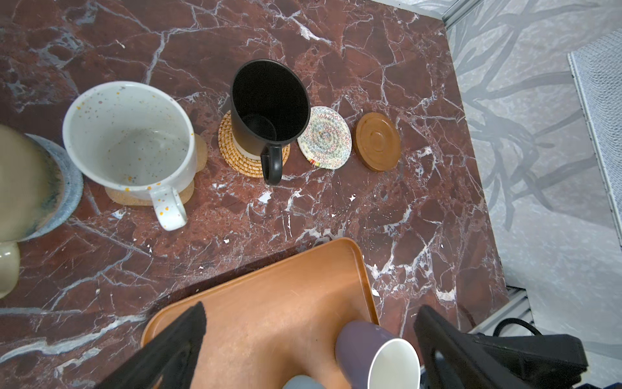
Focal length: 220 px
Input: Does the TCP fall short of the cup located at <128, 133> after 20 inches along its heading? Write 1 for yes and 0 for no.
Output: 0
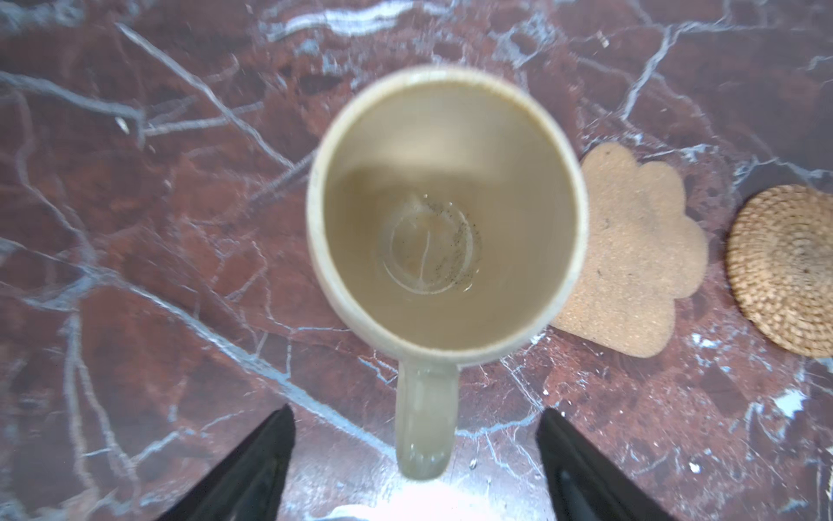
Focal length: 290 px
Input: Does the TCP fall short of the beige cup after 2 inches along its heading? Write 1 for yes and 0 for no.
Output: 1
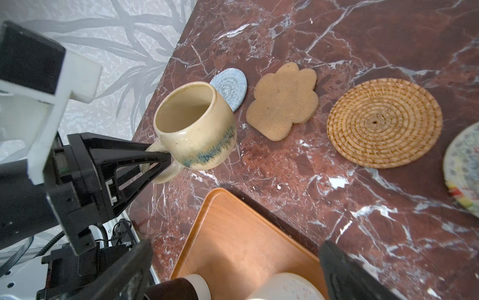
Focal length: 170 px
Input: Does the TCP fall short of the beige cup located at <195, 134> after 2 inches along its heading? Write 1 for yes and 0 for no.
Output: 1
